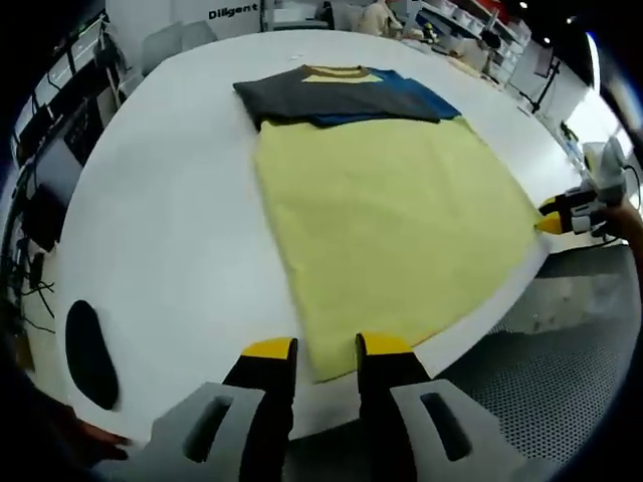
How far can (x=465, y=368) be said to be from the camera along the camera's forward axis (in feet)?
0.386

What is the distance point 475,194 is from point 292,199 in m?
0.202

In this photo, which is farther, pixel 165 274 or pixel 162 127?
pixel 162 127

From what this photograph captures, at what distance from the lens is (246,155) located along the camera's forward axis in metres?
0.184

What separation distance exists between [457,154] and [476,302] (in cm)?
19.4

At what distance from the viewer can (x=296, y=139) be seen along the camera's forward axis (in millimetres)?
197

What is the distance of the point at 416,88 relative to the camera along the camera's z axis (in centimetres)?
30.5

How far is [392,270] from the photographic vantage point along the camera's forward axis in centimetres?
14.7

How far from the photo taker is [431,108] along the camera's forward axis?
0.891 ft

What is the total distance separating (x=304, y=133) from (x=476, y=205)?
0.662ft

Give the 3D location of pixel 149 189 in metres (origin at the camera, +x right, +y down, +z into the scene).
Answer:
(-0.183, -0.054, 0.159)

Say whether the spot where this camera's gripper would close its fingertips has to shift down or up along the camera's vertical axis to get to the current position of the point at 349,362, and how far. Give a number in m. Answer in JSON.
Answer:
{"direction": "down", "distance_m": 0.025}

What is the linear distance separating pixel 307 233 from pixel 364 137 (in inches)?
5.23

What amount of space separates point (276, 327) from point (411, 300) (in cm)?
9.3

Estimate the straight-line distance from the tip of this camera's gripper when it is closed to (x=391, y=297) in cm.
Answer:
5.1

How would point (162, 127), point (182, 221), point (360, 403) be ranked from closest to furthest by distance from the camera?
point (360, 403) < point (182, 221) < point (162, 127)

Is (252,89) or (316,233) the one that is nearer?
(316,233)

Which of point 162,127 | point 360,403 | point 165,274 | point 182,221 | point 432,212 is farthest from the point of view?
point 162,127

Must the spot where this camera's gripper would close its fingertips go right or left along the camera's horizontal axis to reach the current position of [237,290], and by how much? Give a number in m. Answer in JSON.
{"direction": "left", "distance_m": 0.057}

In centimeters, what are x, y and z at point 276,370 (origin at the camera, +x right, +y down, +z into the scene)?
(-2.0, 5.3, 7.4)

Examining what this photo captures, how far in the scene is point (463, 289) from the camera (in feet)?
0.479

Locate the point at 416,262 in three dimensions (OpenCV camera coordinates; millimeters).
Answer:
(68, 16, 152)

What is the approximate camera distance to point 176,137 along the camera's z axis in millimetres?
195

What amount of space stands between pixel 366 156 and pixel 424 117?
0.509ft

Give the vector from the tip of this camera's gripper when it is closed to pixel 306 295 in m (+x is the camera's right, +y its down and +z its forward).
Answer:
(-0.010, -0.015, 0.010)

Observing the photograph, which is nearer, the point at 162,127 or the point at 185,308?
the point at 185,308

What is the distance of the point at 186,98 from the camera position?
24.3cm
